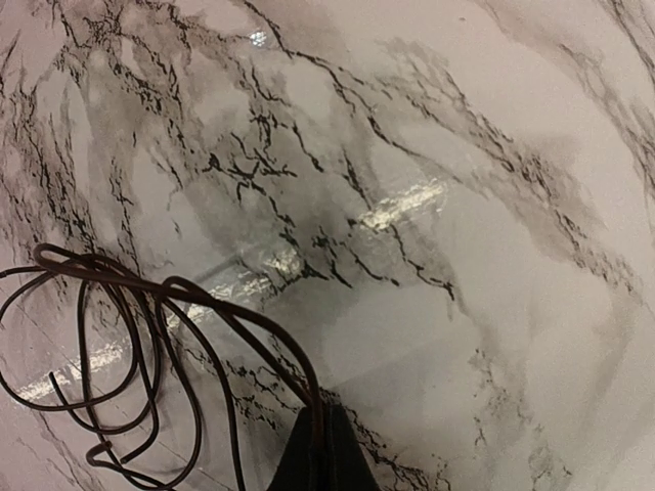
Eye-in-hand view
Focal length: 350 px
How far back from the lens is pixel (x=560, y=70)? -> I'd estimate 0.095 m.
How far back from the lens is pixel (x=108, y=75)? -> I'd estimate 0.099 m.
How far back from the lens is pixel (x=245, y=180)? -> I'd estimate 0.097 m.
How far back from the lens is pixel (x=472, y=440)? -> I'd estimate 0.094 m.
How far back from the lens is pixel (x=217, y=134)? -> I'd estimate 0.097 m.
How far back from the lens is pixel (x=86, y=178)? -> I'd estimate 0.098 m.
